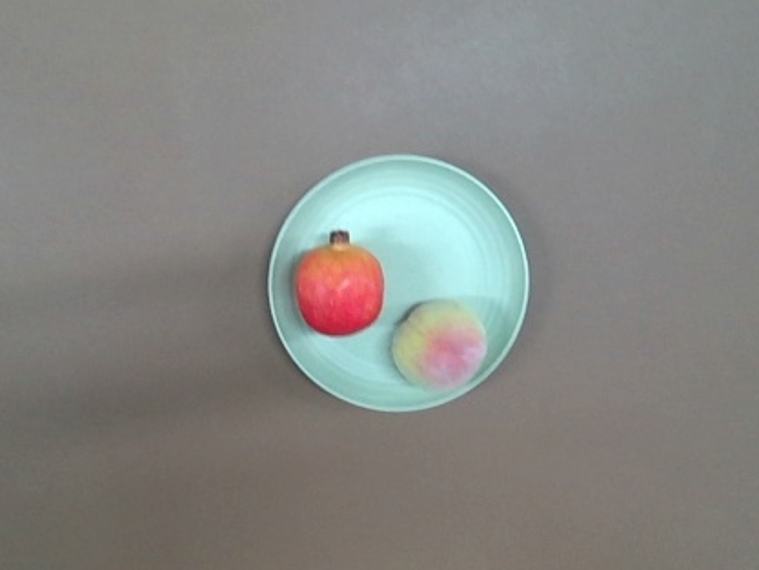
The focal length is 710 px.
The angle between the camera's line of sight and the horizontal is 79 degrees.
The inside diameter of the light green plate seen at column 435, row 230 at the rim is 21.4 cm.
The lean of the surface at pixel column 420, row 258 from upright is 89 degrees.
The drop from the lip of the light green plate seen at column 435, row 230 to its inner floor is 1.6 cm.
